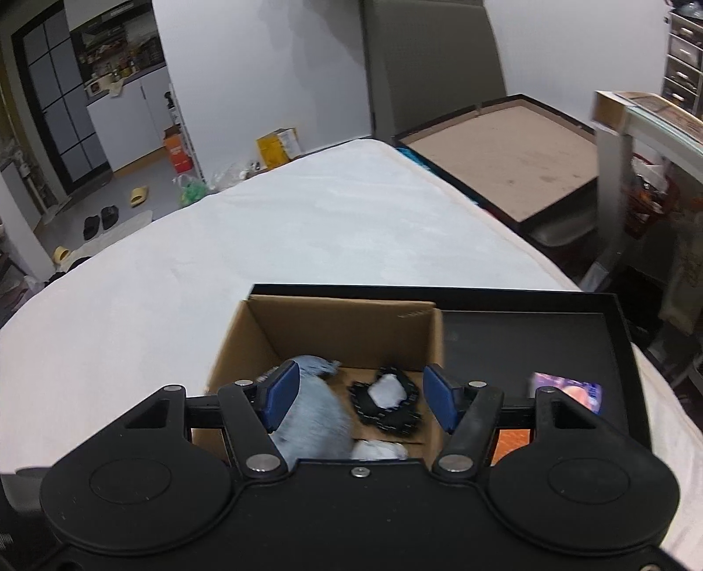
<question>At what distance from the camera does the spot at pixel (358,495) appear? A rough figure will do. Don't use digits.</question>
<answer>two inches</answer>
<question>Quick one: depth of the spot at pixel (360,261)? A rough figure will do. Don't use digits.</question>
<answer>sixteen inches</answer>
<question>Using depth, how far is the spot at pixel (553,68) from the spot at pixel (264,185)? A rough figure will do. Don't use digits.</question>
<answer>thirty inches</answer>
<question>Which has more distance from the camera: the spot at pixel (553,68) or the spot at pixel (586,327)?</question>
<answer>the spot at pixel (553,68)</answer>
